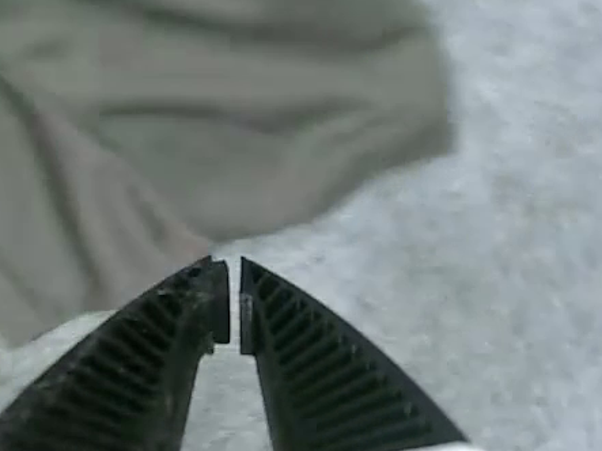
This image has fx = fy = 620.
(1) I'm trying to figure out if the spot at pixel (296, 74) or the spot at pixel (480, 224) is closer to the camera. Which? Answer in a sentence.
Solution: In the comparison between the spot at pixel (296, 74) and the spot at pixel (480, 224), the closer to the camera is the spot at pixel (296, 74).
(2) How far does the camera sit from the spot at pixel (254, 230)? Tell me briefly.
Solution: The spot at pixel (254, 230) is at a depth of 25cm.
(3) How far away does the spot at pixel (125, 57) sit from the point where this was shot? Answer in a sentence.
Solution: The camera is separated from the spot at pixel (125, 57) by 21cm.
(4) Estimate how far from the lens the spot at pixel (468, 398) is. Answer in a sentence.
Solution: From where the picture was taken, the spot at pixel (468, 398) is about 31cm away.
(5) How much further from the lens than the spot at pixel (328, 79) is the spot at pixel (540, 253)? Answer in a sentence.
Solution: Taking the spot at pixel (328, 79) as the reference, the spot at pixel (540, 253) is farther away by 5cm.
